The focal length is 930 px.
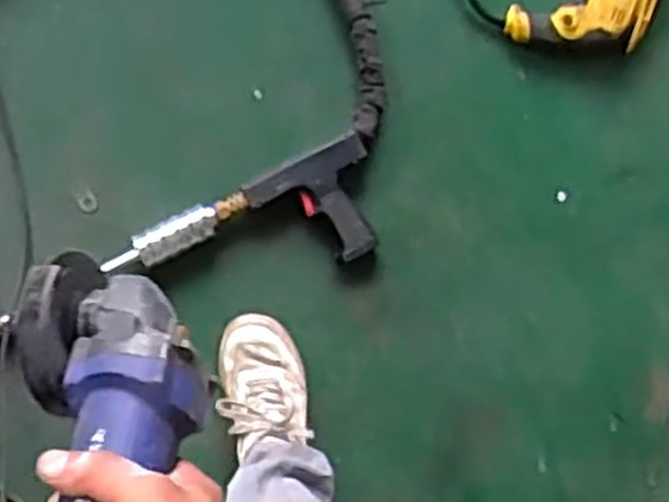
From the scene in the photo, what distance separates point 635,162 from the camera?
1396 millimetres

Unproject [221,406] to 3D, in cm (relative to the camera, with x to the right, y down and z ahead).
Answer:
(-14.4, 19.6, 115.3)

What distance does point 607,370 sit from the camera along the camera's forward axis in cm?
135.8

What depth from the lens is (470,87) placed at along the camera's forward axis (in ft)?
4.453

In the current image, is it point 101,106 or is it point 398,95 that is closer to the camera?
point 101,106

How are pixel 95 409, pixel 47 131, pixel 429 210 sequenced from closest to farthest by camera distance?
pixel 95 409 < pixel 47 131 < pixel 429 210

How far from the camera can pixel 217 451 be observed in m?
1.160

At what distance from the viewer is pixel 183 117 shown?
1.211 m

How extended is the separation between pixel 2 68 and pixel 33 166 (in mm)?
132

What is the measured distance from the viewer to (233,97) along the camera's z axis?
1.227 metres

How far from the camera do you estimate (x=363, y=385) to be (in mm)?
1249

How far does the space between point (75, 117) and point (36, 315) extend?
741mm

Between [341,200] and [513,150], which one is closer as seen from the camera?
[341,200]

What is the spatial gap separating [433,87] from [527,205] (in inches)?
8.43

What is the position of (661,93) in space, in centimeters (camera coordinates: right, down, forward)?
(46.6, -22.4, 141.3)

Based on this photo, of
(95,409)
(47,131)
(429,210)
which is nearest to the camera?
(95,409)

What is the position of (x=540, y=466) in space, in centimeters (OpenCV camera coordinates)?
(28.1, 29.8, 129.0)

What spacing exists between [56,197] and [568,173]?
716 millimetres

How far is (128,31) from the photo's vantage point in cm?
120.8

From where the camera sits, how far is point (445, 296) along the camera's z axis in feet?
4.246

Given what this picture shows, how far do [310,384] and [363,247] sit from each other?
0.643 feet

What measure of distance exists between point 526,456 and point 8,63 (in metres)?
0.871
